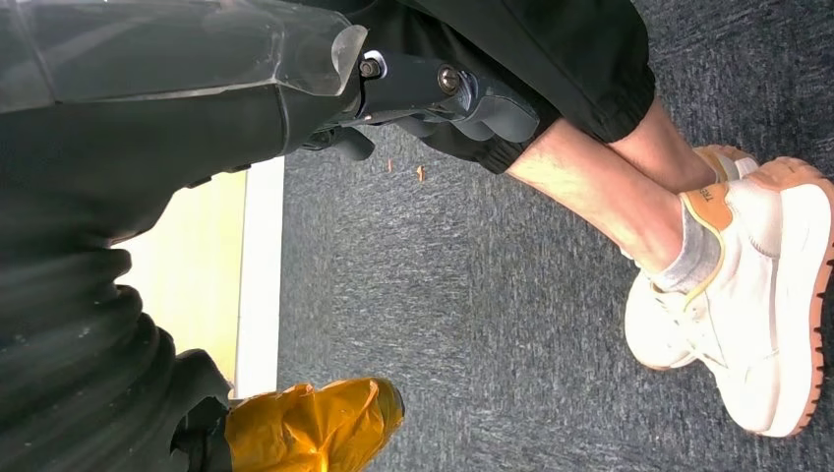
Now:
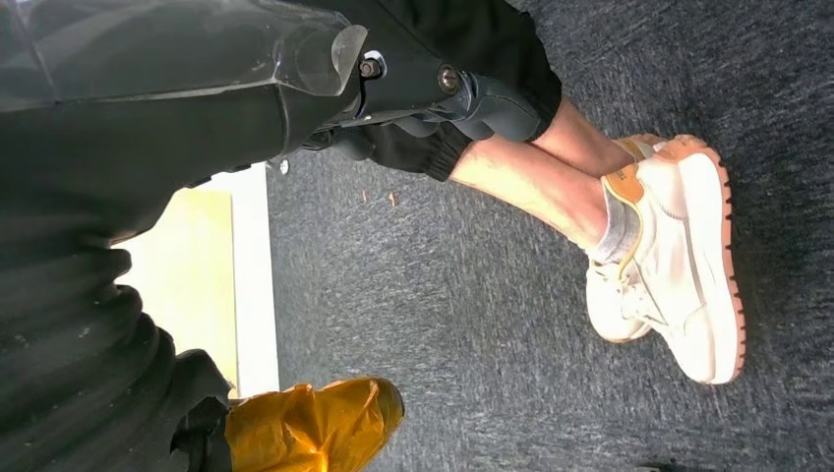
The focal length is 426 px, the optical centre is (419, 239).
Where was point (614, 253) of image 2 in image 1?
[682, 281]
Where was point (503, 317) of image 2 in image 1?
[526, 317]
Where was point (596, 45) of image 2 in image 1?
[682, 34]
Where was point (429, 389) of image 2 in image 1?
[435, 376]
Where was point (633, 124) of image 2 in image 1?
[712, 132]
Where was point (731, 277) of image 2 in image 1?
[816, 329]
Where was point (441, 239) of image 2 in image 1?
[468, 224]
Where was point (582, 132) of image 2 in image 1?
[667, 138]
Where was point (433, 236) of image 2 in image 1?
[460, 219]
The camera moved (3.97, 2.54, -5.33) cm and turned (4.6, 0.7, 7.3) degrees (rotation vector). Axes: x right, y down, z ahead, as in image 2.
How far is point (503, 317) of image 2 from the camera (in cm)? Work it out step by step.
Same point in image 1: (526, 317)
Lens distortion: small
Without the rotation = (526, 317) rotated by (-4.6, -0.7, -7.3) degrees = (534, 338)
Disparity in x = 534 - 503 = 31 px
Pixels from centre = 534 - 419 = 115 px
Depth = (focal length * move right - pixels from centre * move ahead) / disparity = (426 * 3.97 - 115 * (-5.33)) / 31 = (1691.22 - (-612.95)) / 31 = 2304.17 / 31 = 74.3 cm
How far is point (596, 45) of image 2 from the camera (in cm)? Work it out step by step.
Same point in image 1: (682, 34)
Lens distortion: small
Without the rotation = (682, 34) rotated by (-4.6, -0.7, -7.3) degrees = (641, 46)
Disparity in x = 641 - 596 = 45 px
Pixels from centre = 641 - 419 = 222 px
Depth = (focal length * move right - pixels from centre * move ahead) / disparity = (426 * 3.97 - 222 * (-5.33)) / 45 = (1691.22 - (-1183.26)) / 45 = 2874.48 / 45 = 63.9 cm
